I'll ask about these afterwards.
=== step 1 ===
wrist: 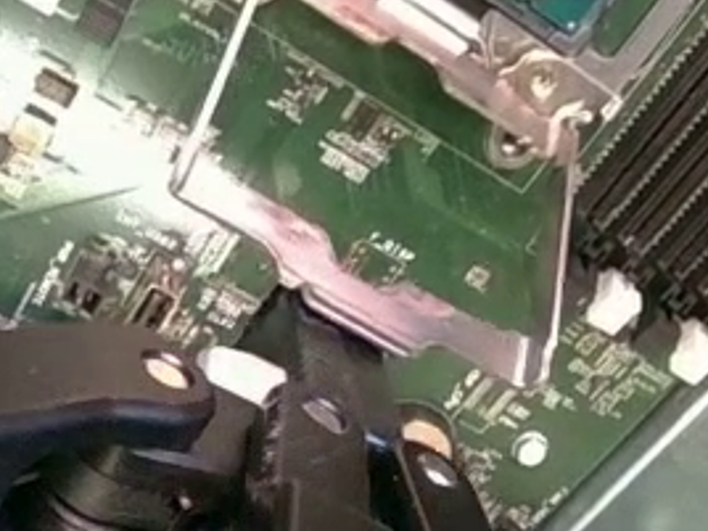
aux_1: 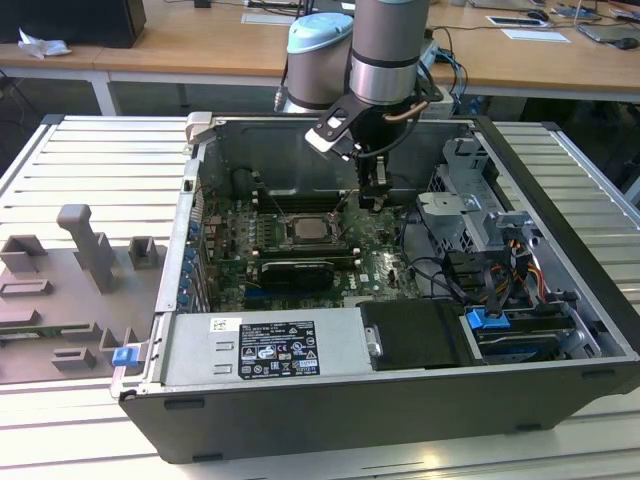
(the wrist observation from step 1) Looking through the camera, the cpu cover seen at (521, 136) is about 200 mm away.
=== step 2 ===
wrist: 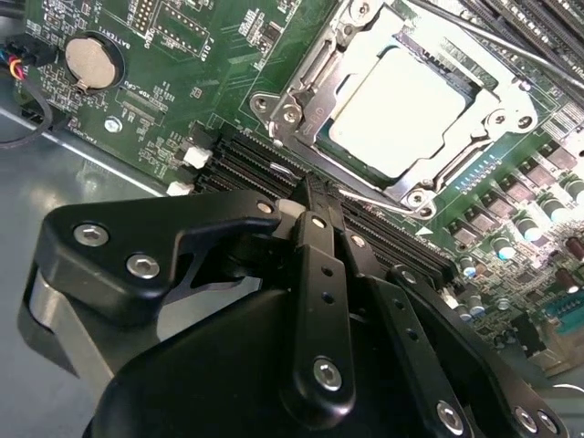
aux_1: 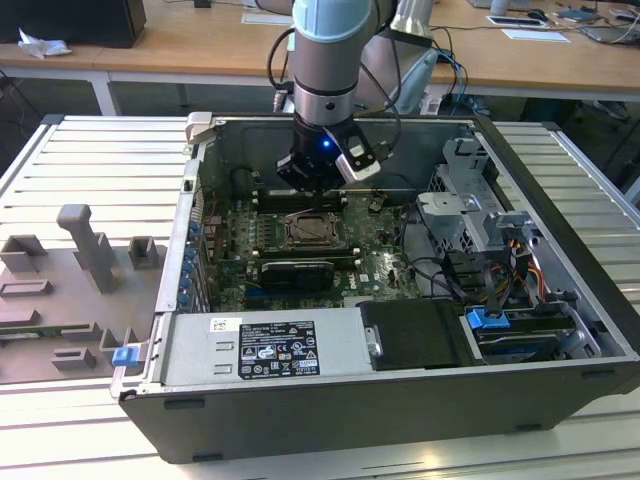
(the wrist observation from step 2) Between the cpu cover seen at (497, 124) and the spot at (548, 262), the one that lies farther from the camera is the spot at (548, 262).
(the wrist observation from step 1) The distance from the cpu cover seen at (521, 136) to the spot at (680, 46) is 30 mm.
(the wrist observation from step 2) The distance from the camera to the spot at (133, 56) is 146 mm.
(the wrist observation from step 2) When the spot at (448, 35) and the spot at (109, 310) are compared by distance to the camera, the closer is the spot at (109, 310).
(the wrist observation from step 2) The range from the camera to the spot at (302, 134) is 152 mm.
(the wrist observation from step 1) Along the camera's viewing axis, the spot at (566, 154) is 201 mm out.
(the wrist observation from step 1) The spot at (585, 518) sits 232 mm from the camera.
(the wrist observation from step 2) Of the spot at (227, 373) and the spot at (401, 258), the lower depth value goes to the spot at (227, 373).
